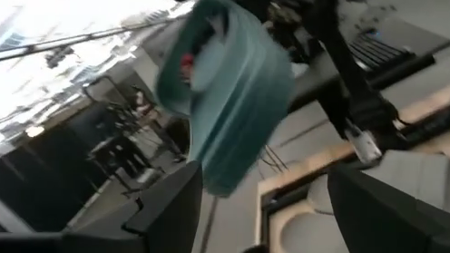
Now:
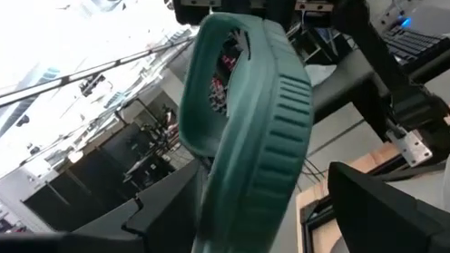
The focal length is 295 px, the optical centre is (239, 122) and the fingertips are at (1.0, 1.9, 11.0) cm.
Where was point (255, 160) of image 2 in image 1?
[236, 139]
